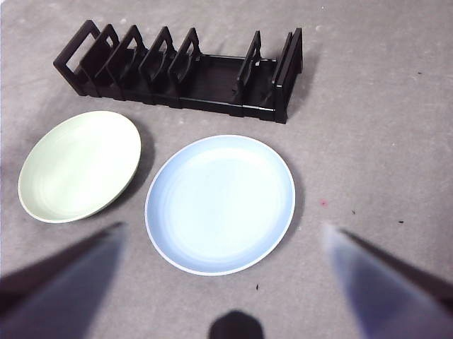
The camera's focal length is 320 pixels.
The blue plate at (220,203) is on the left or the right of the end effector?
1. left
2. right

1. left

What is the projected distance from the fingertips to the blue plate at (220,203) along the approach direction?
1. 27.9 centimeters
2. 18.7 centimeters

1. 27.9 centimeters

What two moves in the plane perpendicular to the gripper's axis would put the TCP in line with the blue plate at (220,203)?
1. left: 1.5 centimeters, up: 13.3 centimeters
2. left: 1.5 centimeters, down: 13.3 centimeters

2. left: 1.5 centimeters, down: 13.3 centimeters

